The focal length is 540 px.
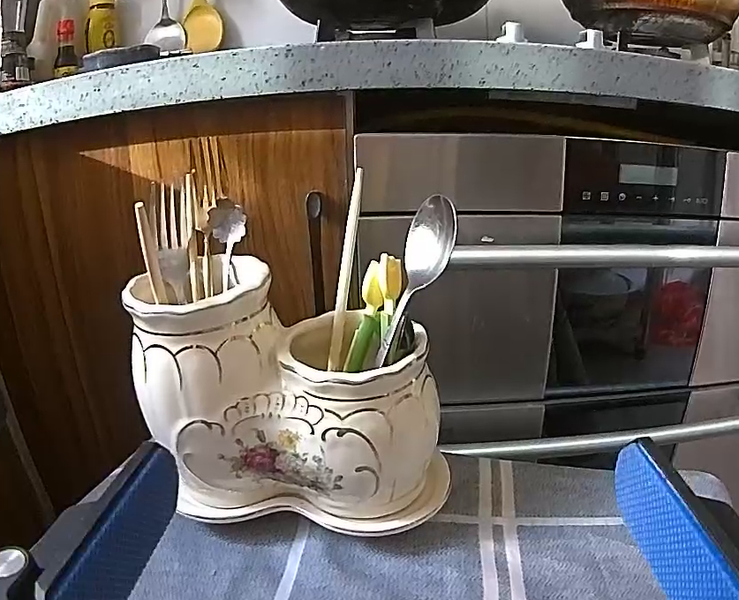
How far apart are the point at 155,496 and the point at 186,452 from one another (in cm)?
19.5

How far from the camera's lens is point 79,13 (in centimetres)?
85.6

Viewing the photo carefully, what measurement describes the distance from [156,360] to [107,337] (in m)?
0.348

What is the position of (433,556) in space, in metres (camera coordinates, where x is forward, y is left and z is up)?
(0.290, -0.036, -0.149)

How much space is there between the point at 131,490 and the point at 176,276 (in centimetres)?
24.1

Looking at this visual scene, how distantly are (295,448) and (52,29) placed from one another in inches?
38.38

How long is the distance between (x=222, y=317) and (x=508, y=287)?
0.344 meters

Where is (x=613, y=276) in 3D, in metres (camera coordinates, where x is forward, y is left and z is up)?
(0.529, -0.255, 0.024)

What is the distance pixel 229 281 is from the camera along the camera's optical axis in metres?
0.322

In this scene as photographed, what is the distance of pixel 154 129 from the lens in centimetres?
48.0

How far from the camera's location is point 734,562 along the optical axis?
2.47 inches

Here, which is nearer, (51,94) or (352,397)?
(352,397)

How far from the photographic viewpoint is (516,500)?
32.9 cm

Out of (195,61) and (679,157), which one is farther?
(679,157)

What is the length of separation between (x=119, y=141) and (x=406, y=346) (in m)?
0.373

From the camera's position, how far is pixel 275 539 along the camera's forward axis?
30.6cm

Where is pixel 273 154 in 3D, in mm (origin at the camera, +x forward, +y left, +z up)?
(490, 90, 135)

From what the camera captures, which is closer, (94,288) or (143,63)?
(143,63)

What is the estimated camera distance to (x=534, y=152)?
48.4 cm

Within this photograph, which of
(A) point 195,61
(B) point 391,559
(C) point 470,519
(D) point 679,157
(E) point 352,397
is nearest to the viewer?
(E) point 352,397

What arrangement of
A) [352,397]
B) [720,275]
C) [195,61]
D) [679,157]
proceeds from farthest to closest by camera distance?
1. [720,275]
2. [679,157]
3. [195,61]
4. [352,397]

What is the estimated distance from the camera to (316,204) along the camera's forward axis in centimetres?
49.1

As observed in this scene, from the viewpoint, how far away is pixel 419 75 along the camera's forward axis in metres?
0.435
